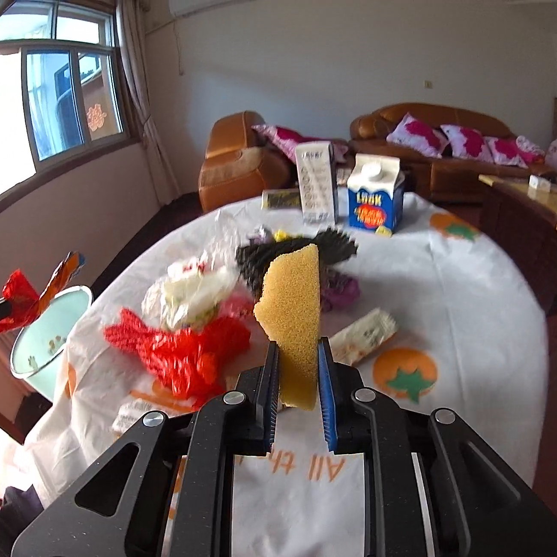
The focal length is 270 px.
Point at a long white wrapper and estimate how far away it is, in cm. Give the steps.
Pixel: (367, 334)
Opposite edges: (352, 322), (372, 352)
Size in pixels = √((372 - 352)² + (352 - 322)²) = 36 px
True size ≈ 2.9 cm
Depth = focal length × true size / size in pixels = 270 × 2.9 / 36 = 21.8 cm
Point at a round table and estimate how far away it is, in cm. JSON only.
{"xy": [448, 291], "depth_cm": 25.5}
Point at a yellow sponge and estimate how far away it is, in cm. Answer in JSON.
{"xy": [294, 291], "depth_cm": 13.2}
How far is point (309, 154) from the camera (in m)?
0.363
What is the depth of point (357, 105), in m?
2.221
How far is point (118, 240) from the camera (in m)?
1.727
